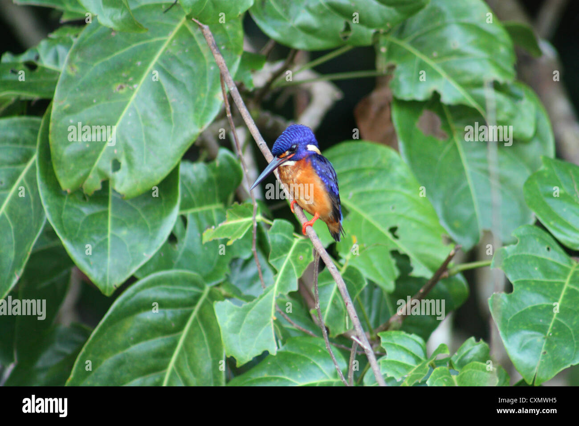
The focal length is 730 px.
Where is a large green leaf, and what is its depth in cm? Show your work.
Position in the image: (135, 100)
Edge pixels: (59, 181), (231, 21)
Size in pixels = √((231 − 59)² + (181 − 21)²) = 235 px
Real size ≈ 24.3 cm
Depth = focal length × real size ÷ size in pixels = 730 × 24.3 ÷ 235 = 75.5 cm
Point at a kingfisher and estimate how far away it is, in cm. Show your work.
Position in the image: (307, 177)
Edge pixels: (283, 132), (339, 240)
Size in pixels = √((339 − 283)² + (240 − 132)²) = 122 px
Real size ≈ 11.9 cm
Depth = focal length × real size ÷ size in pixels = 730 × 11.9 ÷ 122 = 71.2 cm
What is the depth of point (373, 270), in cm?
80.9
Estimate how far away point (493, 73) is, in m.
0.909
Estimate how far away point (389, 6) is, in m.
0.829
